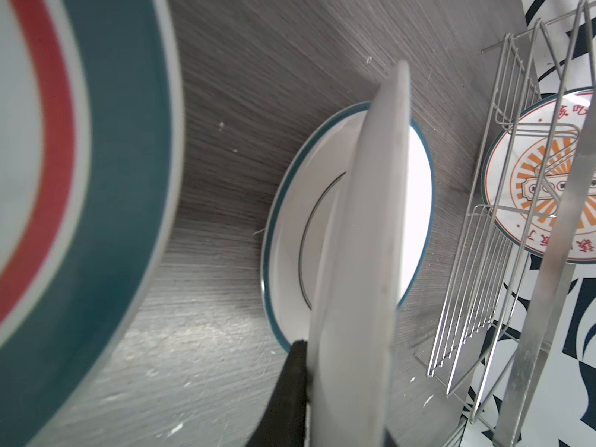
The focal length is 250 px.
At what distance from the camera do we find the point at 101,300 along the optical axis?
0.234 ft

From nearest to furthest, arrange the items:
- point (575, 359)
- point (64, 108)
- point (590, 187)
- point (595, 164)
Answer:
1. point (64, 108)
2. point (595, 164)
3. point (590, 187)
4. point (575, 359)

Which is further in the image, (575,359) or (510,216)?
(575,359)

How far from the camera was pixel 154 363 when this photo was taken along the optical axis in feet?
0.432

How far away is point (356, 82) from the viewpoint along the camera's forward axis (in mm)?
162

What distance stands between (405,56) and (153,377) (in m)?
0.253

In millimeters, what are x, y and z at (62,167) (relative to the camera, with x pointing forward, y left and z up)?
(67, 58, 13)

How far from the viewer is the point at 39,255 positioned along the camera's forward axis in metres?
0.069

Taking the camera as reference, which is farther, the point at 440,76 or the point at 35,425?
the point at 440,76

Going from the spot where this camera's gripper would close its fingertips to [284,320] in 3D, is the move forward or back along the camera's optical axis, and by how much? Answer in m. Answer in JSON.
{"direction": "forward", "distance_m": 0.062}

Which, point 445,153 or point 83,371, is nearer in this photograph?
point 83,371

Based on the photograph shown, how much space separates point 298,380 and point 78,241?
0.071 metres

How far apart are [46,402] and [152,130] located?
0.068m

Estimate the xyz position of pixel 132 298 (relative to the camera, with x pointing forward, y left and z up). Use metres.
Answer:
(0.072, 0.044, -0.019)

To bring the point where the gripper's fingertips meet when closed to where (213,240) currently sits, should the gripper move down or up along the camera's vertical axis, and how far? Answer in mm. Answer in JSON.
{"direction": "up", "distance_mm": 39}

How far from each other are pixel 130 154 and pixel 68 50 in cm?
2.4

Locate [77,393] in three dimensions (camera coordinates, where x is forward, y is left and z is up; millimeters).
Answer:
(70, 55, -40)

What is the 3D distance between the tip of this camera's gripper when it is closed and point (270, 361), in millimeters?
96

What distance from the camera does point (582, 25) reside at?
32.2 centimetres

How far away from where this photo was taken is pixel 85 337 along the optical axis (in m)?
0.071

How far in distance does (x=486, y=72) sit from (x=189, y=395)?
15.94 inches

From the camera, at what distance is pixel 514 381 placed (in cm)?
20.8

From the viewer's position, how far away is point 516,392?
8.17 inches

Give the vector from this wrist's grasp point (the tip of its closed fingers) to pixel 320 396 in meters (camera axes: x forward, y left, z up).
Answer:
(-0.026, 0.001, 0.003)

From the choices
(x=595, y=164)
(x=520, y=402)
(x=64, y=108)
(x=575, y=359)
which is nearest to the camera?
(x=64, y=108)

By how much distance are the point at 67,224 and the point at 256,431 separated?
0.068 metres

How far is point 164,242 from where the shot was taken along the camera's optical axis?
0.237 ft
